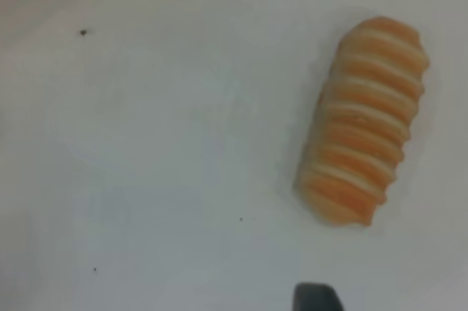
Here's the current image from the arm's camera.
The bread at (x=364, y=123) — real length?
15 cm.
